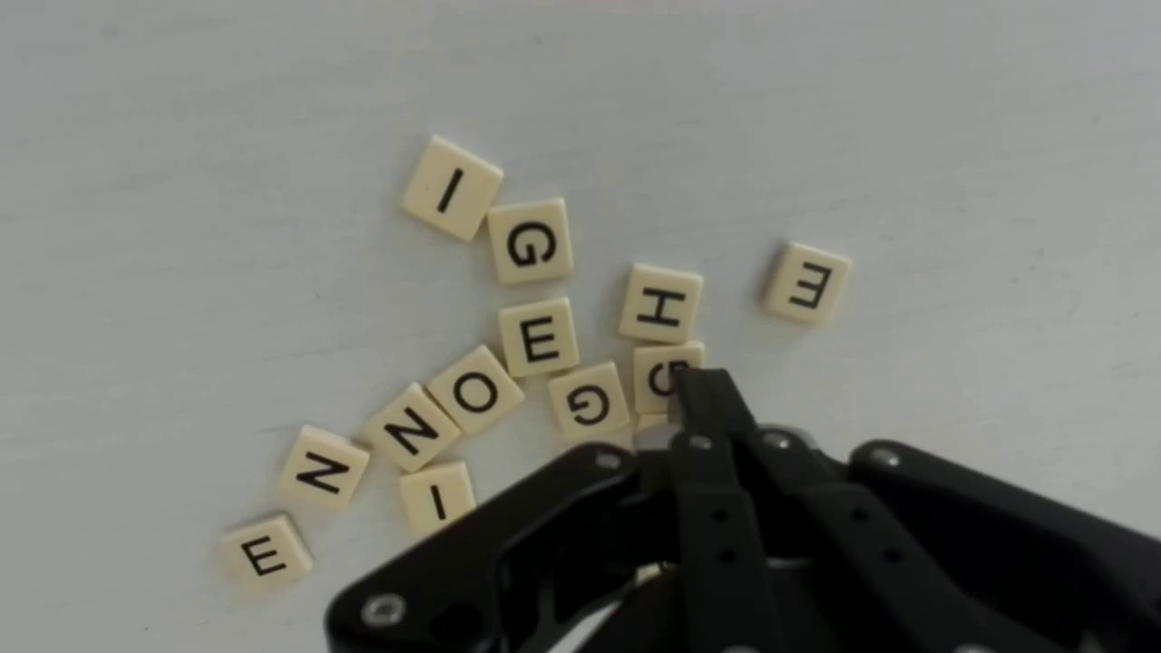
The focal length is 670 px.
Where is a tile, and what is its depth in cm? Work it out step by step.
Location: (453, 187)
Edge pixels: (415, 170), (489, 208)
Size in pixels = √((489 - 415)² + (208 - 170)²) = 83 px
Physical size ≈ 1.8 cm
Distance = focal length × physical size / size in pixels = 670 × 1.8 / 83 = 14.5 cm
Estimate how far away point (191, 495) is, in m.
0.18
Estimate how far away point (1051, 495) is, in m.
0.21
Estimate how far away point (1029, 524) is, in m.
0.10
